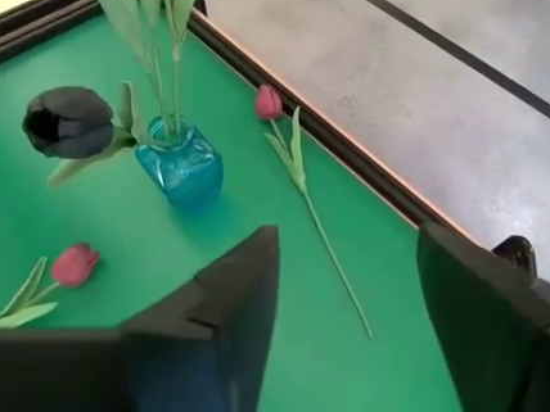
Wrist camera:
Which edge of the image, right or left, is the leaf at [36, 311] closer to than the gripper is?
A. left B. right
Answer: A
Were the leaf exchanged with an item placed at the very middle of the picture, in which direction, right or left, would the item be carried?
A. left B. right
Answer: A
